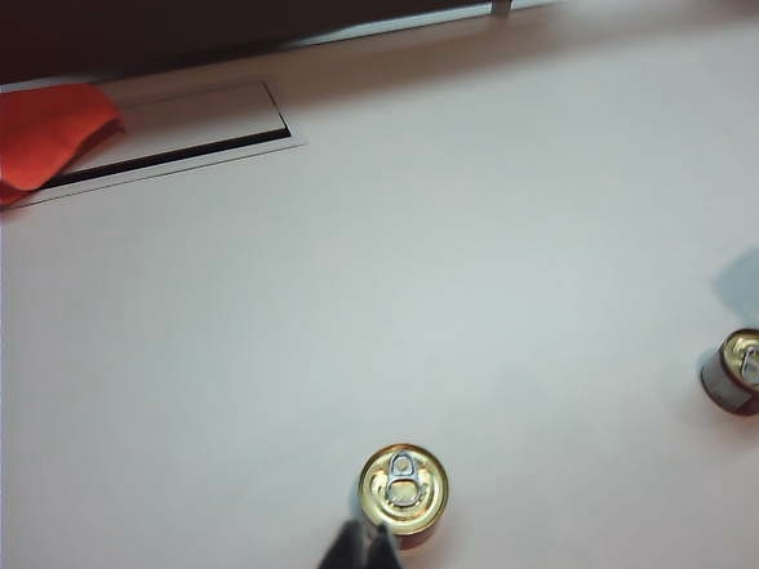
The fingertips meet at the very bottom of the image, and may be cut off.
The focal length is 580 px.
Question: What is the remaining forward travel for the fingers to reach the can at pixel (753, 368)? Reply in plain English.
Answer: 0.290 m forward.

Question: Relative to the hand, does the can at pixel (753, 368) fall on the left or right? Reply in plain English.
Answer: Right!

